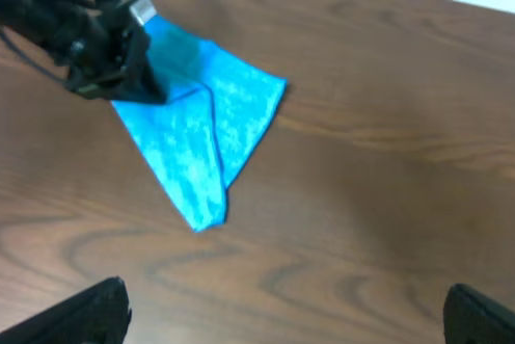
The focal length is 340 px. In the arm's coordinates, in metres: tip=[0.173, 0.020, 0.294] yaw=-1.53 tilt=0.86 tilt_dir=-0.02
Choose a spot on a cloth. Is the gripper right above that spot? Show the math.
Cloth: pixel (197, 134)
Where the gripper would land: (265, 332)
Error right in the image ≈ -0.097 m
Error up in the image ≈ 0.241 m
Image right, in the arm's axes = (cos(yaw), sin(yaw)) = (cos(-1.53), sin(-1.53)) = (0.041, -0.999)
Image up, in the arm's axes = (-sin(yaw), cos(yaw)) = (0.999, 0.041)
Move = error right * image right + error up * image up = -0.097 * (0.041, -0.999) + 0.241 * (0.999, 0.041) = (0.237, 0.107) m
Goal = tip + move = (0.173, 0.020) + (0.237, 0.107) = (0.410, 0.127) m
Distance to move = sqrt(0.237^2 + 0.107^2) = 0.260 m
Lined up (within 0.02 m)? 0.260 >= 0.02, so no
